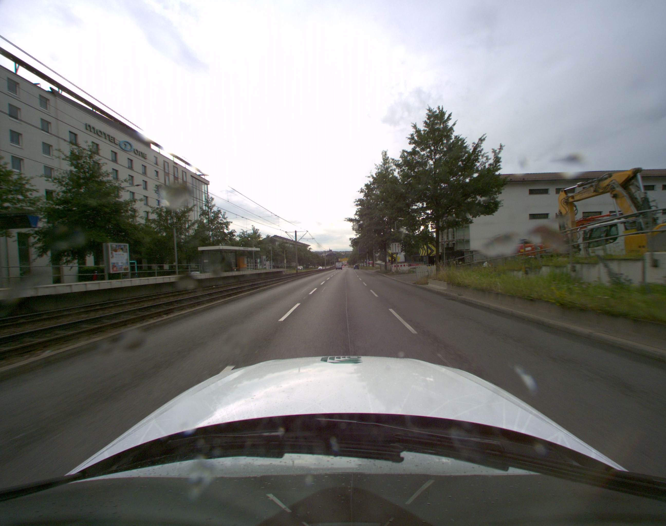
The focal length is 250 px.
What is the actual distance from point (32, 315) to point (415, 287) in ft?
55.9

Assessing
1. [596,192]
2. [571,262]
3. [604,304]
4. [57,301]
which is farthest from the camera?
[596,192]

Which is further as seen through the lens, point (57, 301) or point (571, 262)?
point (57, 301)

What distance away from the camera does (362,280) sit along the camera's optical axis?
21882mm

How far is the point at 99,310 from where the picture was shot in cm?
1018

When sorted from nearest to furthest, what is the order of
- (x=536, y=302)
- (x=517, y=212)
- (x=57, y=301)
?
(x=536, y=302), (x=57, y=301), (x=517, y=212)

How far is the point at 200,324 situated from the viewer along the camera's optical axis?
6.30 metres

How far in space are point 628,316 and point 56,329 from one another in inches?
534

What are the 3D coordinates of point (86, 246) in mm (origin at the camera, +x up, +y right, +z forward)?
(1363, -22729, 22552)

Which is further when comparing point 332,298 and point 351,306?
point 332,298

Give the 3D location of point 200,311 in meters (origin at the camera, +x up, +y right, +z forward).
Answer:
(-1.61, -4.43, 8.03)

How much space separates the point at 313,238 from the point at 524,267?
3409cm

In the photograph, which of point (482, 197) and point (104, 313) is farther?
point (482, 197)

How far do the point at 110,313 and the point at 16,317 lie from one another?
384cm

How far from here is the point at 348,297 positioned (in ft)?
35.6

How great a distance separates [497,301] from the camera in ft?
28.1

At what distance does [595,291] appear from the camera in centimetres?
582

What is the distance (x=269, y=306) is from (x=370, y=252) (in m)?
57.2

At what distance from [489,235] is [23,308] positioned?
40.7m

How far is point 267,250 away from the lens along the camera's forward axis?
7798cm

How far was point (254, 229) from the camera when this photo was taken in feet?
208

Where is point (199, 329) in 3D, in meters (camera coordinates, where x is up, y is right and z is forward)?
(-1.59, -3.28, 5.92)

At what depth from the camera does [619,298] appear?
516 centimetres
